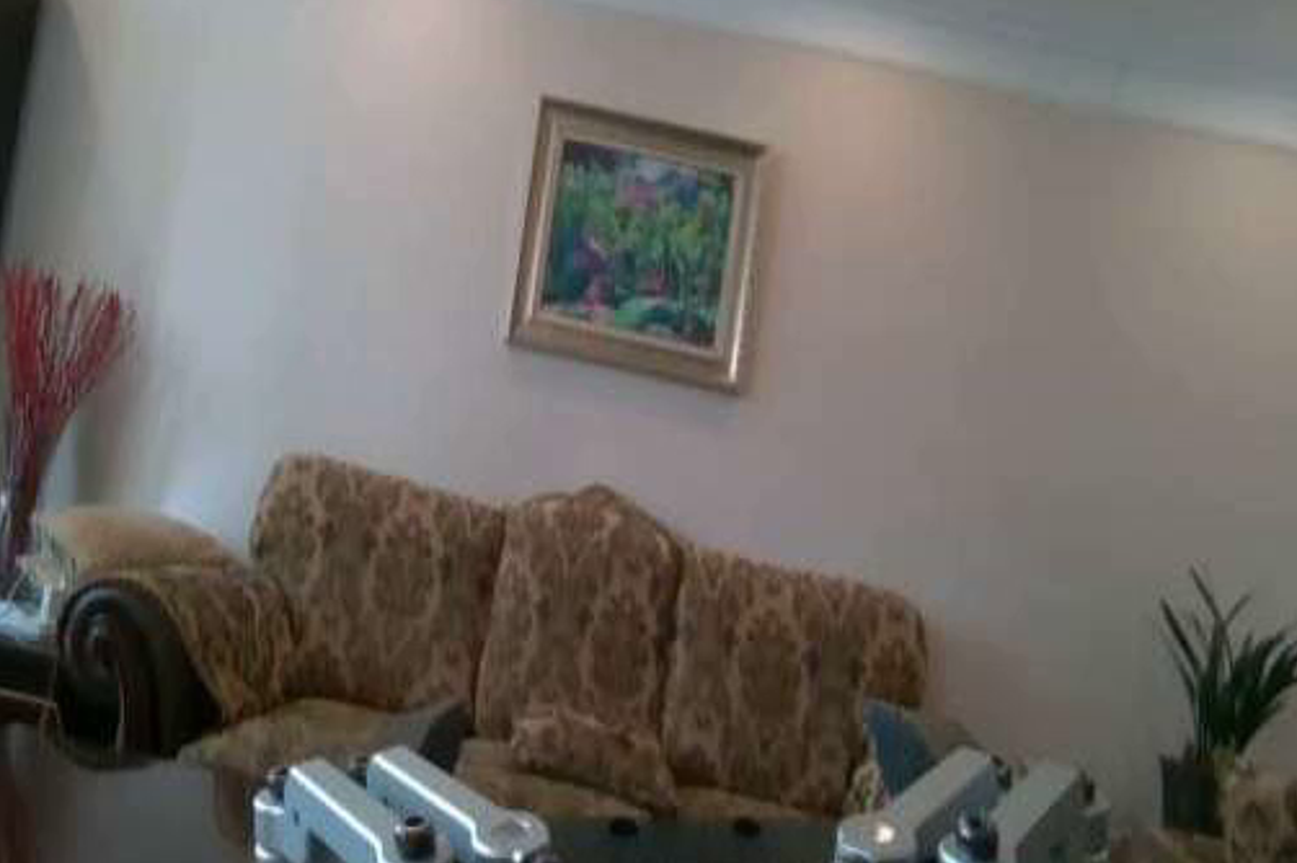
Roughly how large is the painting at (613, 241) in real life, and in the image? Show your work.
Physical span ≈ 76.8 cm
Endpoints: (527, 229), (749, 260)
Span in pixels = √((749 − 527)² + (260 − 229)²) = 224 px
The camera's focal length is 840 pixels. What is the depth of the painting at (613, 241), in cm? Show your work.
Depth = focal length × physical span ÷ span in pixels = 840 × 76.8 ÷ 224 = 288.0 cm
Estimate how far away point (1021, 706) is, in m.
2.78
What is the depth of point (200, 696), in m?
1.93
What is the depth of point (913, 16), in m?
2.94
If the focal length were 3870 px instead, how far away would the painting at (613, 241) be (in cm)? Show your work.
Depth = focal length × physical span ÷ span in pixels = 3870 × 76.8 ÷ 224 = 1326.9 cm
